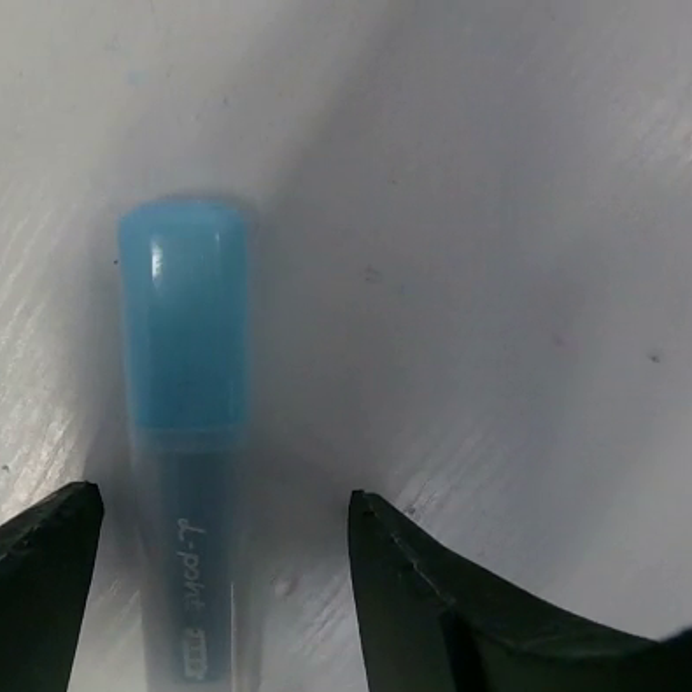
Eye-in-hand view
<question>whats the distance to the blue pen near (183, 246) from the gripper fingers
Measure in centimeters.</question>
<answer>5.6</answer>
